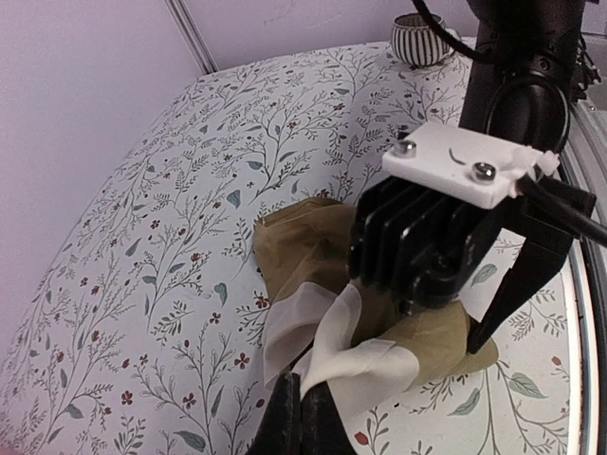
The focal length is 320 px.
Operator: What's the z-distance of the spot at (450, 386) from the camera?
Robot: 19.4 cm
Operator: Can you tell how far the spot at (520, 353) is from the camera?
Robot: 18.8 cm
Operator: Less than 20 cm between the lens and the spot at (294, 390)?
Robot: yes
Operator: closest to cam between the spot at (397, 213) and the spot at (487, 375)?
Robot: the spot at (397, 213)
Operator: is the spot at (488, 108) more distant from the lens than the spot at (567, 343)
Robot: no
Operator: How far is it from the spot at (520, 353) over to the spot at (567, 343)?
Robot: 4.3 cm
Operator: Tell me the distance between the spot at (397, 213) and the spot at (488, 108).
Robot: 10.0 cm
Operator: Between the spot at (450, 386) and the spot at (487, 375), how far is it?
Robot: 2.8 cm
